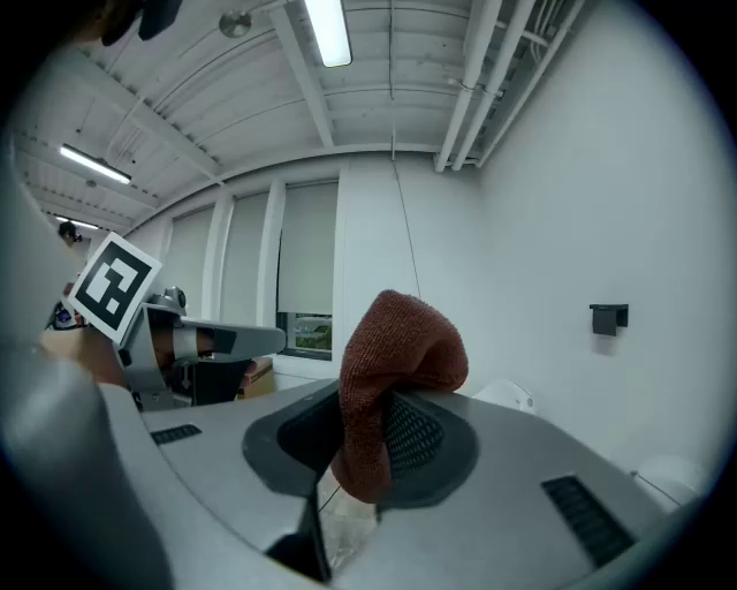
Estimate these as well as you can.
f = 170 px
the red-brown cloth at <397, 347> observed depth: 8 centimetres
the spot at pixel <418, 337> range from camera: 8 centimetres
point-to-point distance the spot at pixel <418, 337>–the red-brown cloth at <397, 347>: 1 centimetre
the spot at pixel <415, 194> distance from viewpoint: 162 centimetres
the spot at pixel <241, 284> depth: 196 centimetres
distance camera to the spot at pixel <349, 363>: 8 centimetres
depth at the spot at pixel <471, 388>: 142 centimetres
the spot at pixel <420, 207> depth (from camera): 161 centimetres
